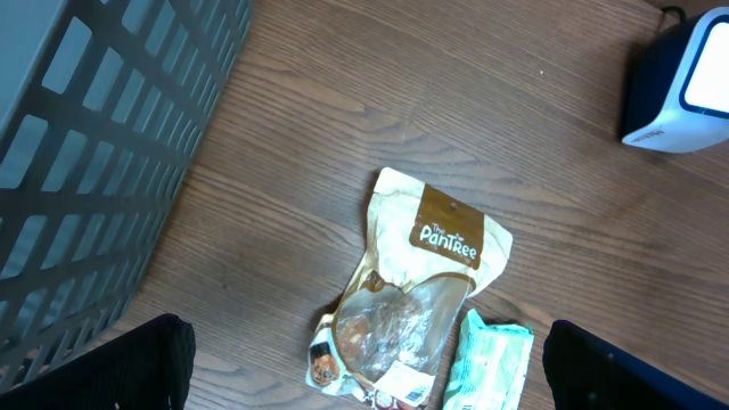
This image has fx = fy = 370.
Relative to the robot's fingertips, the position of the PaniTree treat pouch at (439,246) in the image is higher.
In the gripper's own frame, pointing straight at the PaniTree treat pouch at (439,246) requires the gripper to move down.
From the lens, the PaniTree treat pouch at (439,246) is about 33.1 centimeters away.
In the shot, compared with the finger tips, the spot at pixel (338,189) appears higher.
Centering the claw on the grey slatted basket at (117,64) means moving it 11.1 centimeters to the left and 5.7 centimeters up.
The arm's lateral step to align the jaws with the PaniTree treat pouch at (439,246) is 6.5 centimeters to the right.
